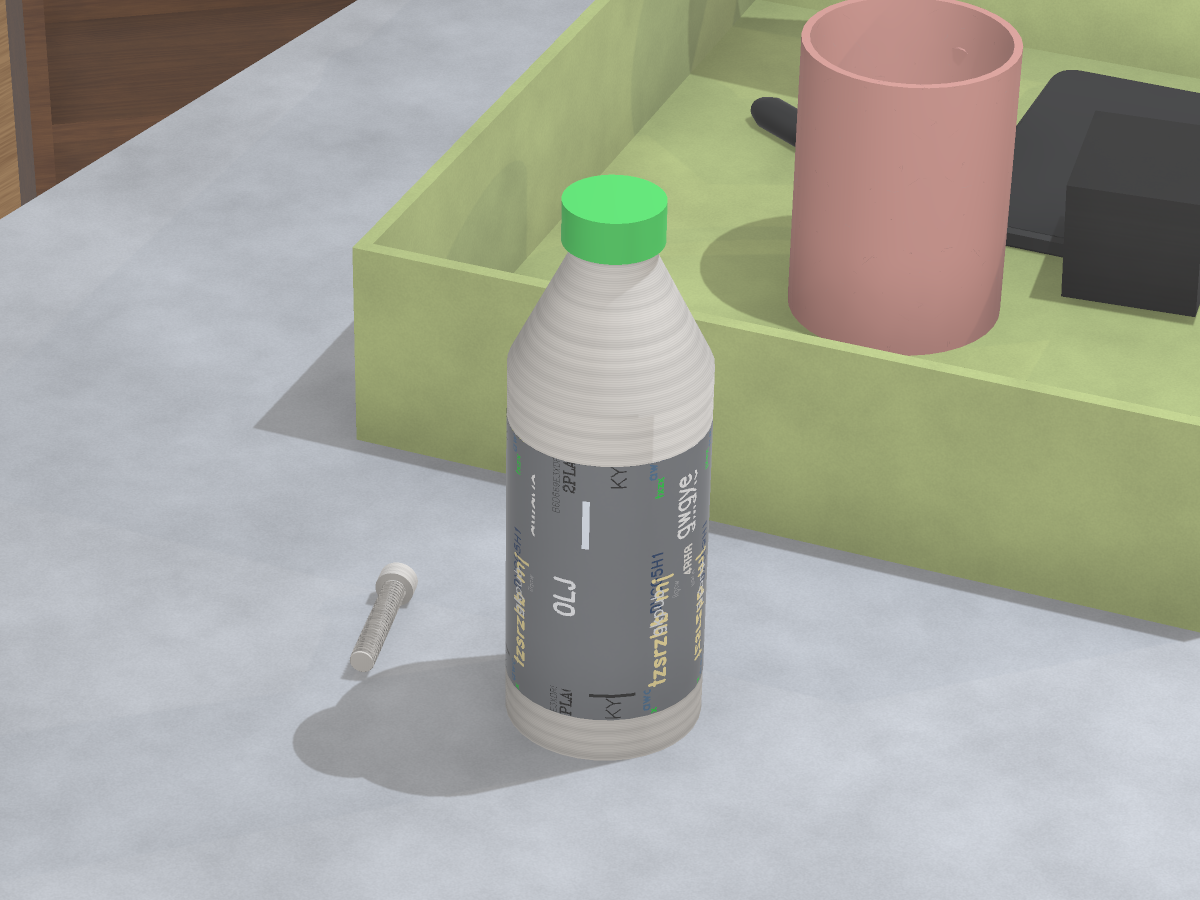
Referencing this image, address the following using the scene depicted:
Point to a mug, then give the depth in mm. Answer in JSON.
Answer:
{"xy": [903, 173], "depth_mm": 1227}

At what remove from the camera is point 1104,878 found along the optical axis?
3.336ft

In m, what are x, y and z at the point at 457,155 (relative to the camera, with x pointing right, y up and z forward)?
(-0.050, 0.103, 1.236)

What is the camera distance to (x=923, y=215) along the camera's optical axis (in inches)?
48.67

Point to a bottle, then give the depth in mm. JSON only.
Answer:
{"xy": [608, 489], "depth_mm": 1010}

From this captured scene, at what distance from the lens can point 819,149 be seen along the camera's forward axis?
4.073 feet

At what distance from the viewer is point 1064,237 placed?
1282 millimetres

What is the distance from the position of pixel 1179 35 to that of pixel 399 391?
0.431 meters

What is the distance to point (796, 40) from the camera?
1491 mm

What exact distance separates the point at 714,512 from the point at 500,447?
0.255 feet

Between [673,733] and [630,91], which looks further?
[630,91]

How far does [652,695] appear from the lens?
105.3cm

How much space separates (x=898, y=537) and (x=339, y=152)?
0.353m

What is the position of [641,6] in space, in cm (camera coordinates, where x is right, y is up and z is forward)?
(1.6, 17.4, 138.6)

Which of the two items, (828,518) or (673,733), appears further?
(828,518)

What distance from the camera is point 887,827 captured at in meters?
1.036

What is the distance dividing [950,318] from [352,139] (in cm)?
28.0

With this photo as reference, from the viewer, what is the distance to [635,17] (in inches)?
54.40

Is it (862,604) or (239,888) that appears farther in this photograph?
(862,604)
